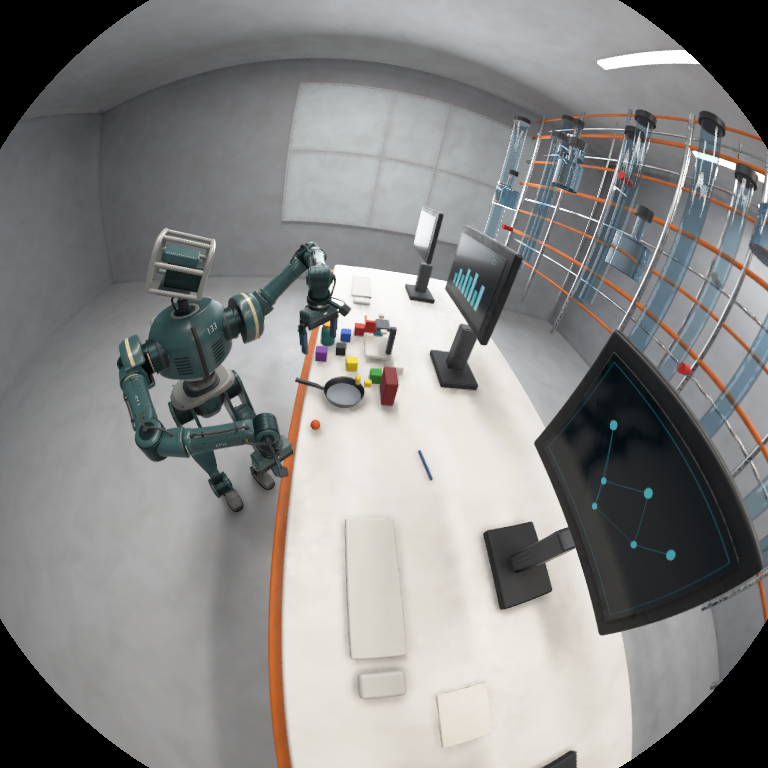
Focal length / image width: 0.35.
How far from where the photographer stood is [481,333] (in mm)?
1037

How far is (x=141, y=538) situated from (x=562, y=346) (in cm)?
595.2

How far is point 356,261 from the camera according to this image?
398.8 centimetres

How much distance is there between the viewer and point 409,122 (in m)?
2.484

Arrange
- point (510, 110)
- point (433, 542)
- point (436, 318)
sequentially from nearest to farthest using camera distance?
point (433, 542) < point (436, 318) < point (510, 110)

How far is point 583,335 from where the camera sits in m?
3.983

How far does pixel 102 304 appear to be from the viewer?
2.763m

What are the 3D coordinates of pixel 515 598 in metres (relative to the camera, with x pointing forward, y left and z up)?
(0.609, -0.424, -0.692)

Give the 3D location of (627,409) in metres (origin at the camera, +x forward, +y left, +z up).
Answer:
(0.384, -0.484, -0.051)

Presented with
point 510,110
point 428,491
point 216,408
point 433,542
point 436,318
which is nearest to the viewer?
point 433,542

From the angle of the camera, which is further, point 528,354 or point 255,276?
point 255,276

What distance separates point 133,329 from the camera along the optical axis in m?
2.443

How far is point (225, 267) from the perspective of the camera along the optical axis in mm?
3738

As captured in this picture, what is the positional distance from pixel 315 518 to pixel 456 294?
1171mm

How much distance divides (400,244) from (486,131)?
2.351 metres

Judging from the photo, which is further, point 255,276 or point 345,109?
point 255,276

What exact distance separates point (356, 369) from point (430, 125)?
3.789 metres

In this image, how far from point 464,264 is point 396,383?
0.674m

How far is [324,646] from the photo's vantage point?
48.2 centimetres

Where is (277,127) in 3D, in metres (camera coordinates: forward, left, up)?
(2.370, 1.490, 3.590)

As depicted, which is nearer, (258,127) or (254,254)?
(258,127)

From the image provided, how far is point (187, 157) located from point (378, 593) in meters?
5.340

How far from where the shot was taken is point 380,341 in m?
1.540
